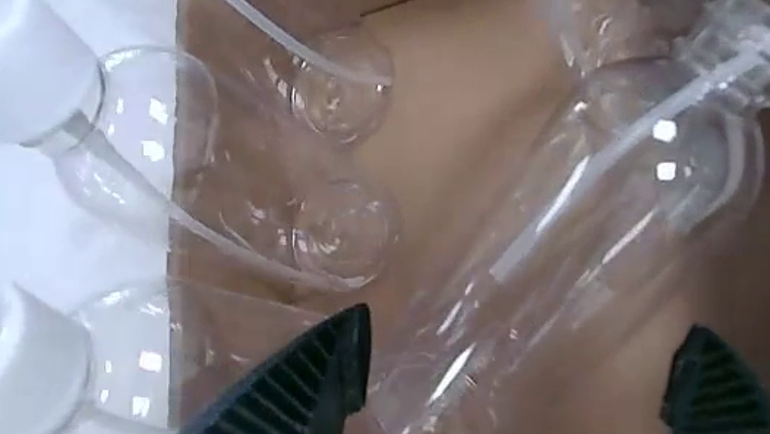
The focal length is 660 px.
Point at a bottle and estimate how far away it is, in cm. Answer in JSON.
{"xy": [476, 324], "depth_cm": 19.2}
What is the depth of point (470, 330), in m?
0.192
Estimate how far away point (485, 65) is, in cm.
21.1
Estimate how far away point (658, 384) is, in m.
0.168
